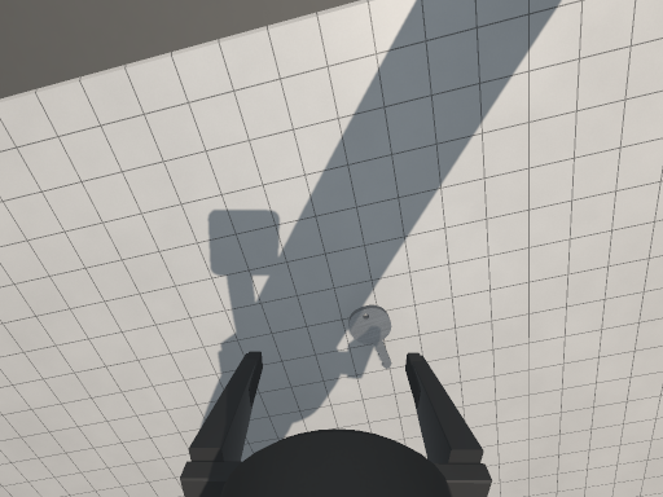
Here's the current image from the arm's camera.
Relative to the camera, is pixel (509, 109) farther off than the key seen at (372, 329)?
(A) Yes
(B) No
B
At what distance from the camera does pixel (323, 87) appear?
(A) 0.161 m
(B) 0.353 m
A
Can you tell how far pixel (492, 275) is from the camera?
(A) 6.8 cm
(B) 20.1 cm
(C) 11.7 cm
B
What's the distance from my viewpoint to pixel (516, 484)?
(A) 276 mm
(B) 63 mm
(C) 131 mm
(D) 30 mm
A
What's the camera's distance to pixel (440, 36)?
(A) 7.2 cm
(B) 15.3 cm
B
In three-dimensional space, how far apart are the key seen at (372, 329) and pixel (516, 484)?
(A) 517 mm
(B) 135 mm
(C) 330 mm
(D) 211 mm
D
